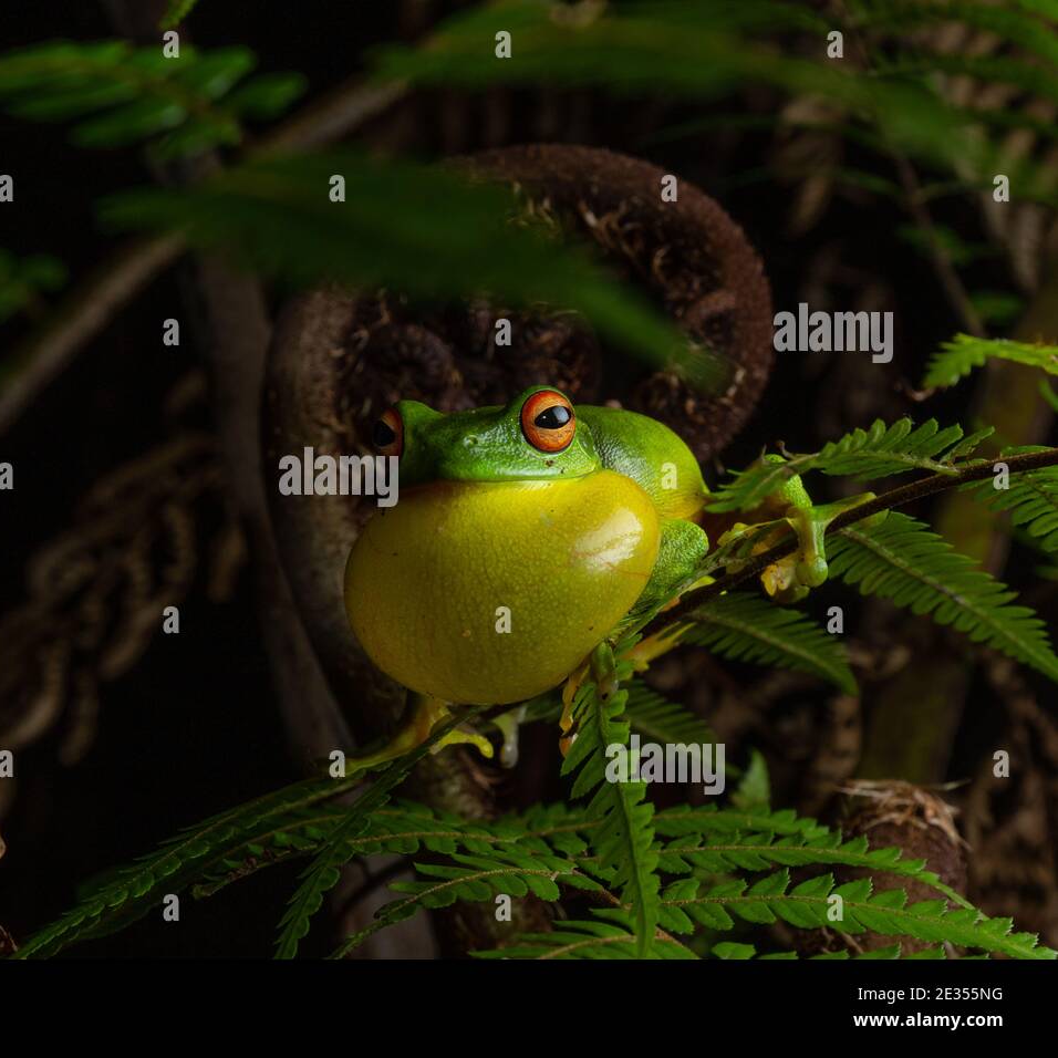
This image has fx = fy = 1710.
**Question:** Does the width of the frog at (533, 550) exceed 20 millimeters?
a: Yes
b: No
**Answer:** a: Yes

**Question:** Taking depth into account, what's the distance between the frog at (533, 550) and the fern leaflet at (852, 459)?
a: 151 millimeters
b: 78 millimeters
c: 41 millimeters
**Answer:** c: 41 millimeters

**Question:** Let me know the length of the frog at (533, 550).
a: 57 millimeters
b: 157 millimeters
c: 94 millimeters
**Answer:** a: 57 millimeters

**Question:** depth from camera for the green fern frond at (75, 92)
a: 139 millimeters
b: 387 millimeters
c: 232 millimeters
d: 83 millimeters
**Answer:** a: 139 millimeters

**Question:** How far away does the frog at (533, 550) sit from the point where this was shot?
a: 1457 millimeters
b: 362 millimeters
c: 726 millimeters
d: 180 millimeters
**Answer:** d: 180 millimeters

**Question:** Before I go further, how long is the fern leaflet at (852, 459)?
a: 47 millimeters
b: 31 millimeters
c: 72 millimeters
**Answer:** b: 31 millimeters

